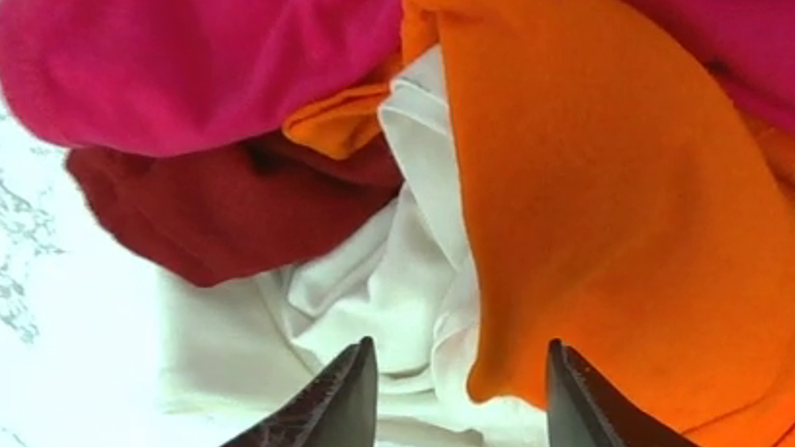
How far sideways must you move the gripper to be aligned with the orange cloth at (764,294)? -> Right by 2.7 inches
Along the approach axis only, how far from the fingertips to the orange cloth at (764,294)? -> 0.9 inches
